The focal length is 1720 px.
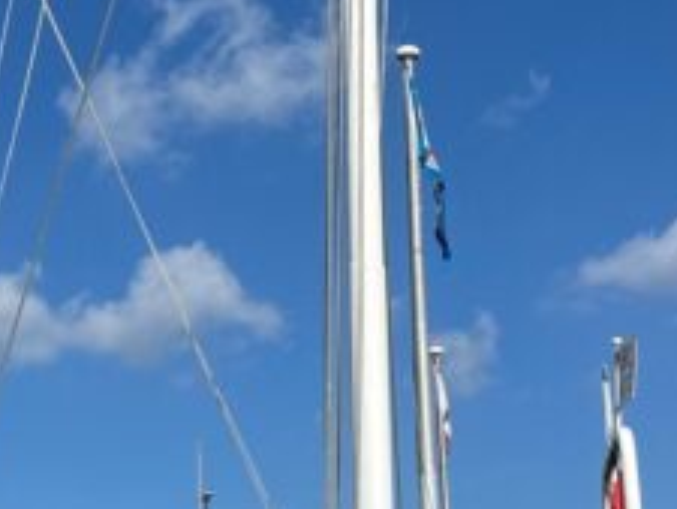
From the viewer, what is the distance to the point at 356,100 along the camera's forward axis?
22.5ft

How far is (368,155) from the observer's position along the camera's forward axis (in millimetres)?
6781

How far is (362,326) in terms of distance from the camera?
654 centimetres

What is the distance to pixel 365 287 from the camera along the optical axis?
21.5 feet

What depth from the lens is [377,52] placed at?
702 cm

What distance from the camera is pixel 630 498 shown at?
262 inches

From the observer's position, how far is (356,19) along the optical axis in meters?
6.97

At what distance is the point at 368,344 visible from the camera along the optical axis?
654cm
